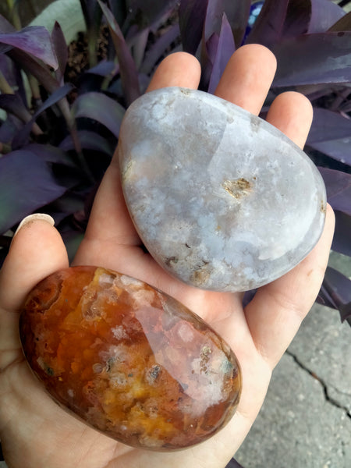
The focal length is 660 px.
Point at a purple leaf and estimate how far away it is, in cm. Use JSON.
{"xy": [221, 54], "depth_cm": 23.5}
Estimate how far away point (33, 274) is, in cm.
20.1
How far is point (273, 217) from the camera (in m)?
0.208
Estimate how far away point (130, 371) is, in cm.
19.5
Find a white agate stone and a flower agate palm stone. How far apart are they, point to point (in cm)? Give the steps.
White agate stone: at (217, 190), depth ~ 20.8 cm
Flower agate palm stone: at (129, 359), depth ~ 19.5 cm
Difference in the image plane ~ 5.7 cm
Depth difference = 20.8 - 19.5 = 1.3 cm
Straight-line distance = sqrt(difference in the image plane**2 + depth difference**2) = sqrt(5.7**2 + 1.3**2) = 5.8 cm
